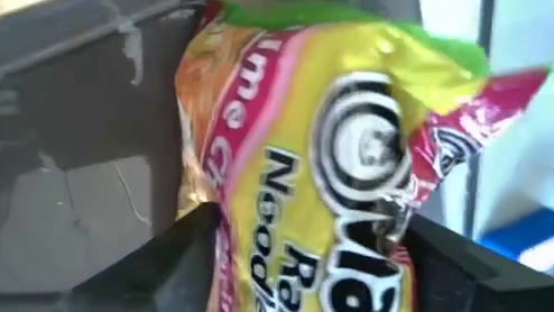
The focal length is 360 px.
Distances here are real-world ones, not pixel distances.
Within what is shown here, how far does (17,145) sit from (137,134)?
41mm

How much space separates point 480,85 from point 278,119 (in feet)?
0.125

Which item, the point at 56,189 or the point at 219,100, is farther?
the point at 56,189

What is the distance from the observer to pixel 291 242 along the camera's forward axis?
0.076 meters

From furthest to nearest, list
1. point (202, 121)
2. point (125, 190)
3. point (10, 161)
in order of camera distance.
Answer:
point (125, 190)
point (10, 161)
point (202, 121)

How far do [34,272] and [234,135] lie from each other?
110 millimetres

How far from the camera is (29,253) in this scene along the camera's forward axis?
5.17 inches

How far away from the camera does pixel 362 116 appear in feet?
0.229

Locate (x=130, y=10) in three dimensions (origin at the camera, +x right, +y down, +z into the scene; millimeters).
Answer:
(-51, -51, 123)

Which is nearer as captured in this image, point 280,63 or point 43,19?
point 280,63

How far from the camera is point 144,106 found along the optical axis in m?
0.135

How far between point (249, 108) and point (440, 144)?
3.9cm

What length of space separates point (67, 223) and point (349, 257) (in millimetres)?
114

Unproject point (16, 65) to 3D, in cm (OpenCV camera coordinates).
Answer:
(-8.5, -2.9, 11.2)

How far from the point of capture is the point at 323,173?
73 mm

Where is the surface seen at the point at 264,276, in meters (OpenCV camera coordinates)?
(-0.003, 0.027, 0.081)

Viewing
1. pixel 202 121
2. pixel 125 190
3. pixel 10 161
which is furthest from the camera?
pixel 125 190

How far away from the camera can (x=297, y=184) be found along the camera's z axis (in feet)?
0.247

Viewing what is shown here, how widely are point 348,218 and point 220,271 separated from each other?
4.0 cm

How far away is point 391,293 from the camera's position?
0.234 ft

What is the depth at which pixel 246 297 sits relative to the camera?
0.085 metres

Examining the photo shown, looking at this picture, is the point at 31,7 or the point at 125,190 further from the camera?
the point at 125,190

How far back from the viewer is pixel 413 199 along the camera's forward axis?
7.0 centimetres
